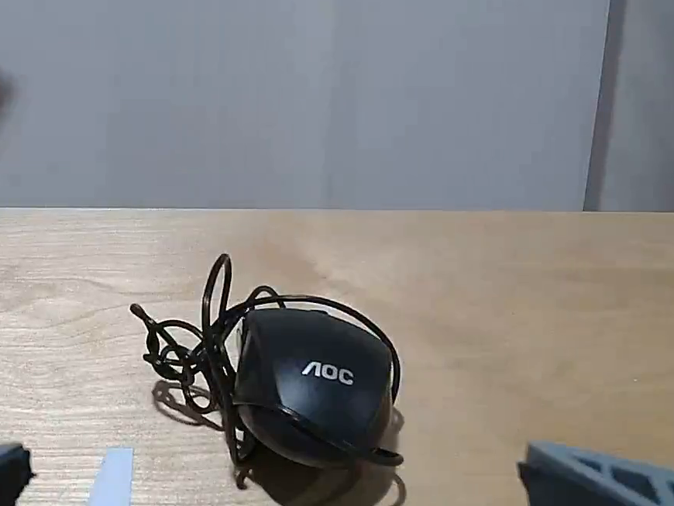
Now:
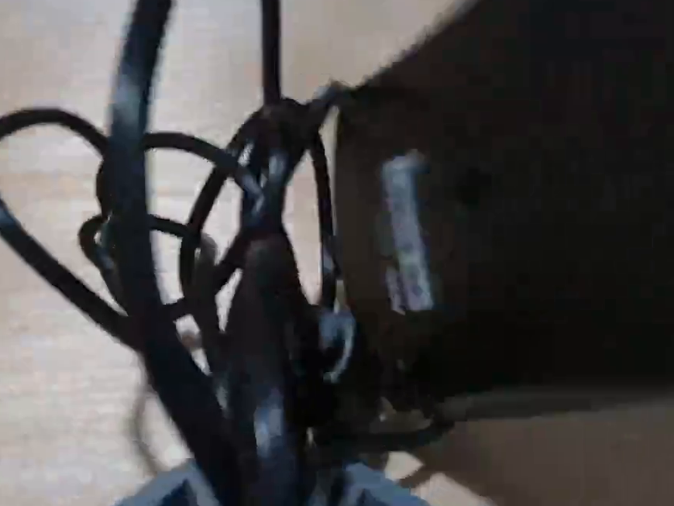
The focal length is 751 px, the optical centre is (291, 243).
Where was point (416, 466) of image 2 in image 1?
hidden
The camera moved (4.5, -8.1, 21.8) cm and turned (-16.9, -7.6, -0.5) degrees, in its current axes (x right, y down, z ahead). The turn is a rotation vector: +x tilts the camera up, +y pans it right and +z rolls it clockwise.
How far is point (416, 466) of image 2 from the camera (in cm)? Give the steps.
Same point in image 1: hidden, so can't triangulate
Depth ~ 12.4 cm
